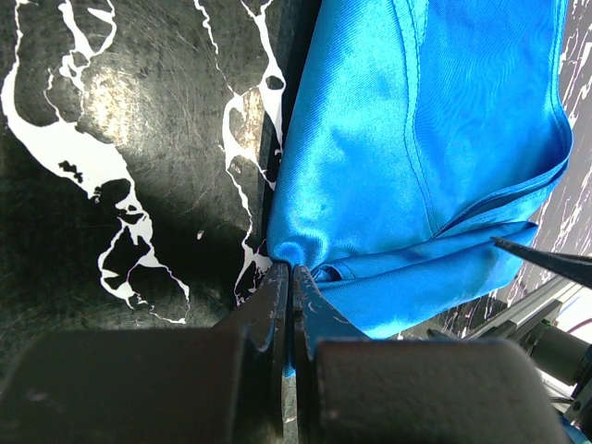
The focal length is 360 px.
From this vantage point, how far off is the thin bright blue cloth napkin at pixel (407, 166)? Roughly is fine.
~0.18 meters
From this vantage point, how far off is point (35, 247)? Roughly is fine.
~0.09 meters
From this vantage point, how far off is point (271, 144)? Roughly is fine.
~0.13 meters
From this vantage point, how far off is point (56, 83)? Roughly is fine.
~0.08 meters
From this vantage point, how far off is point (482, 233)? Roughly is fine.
~0.24 meters
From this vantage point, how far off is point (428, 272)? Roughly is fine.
~0.19 meters
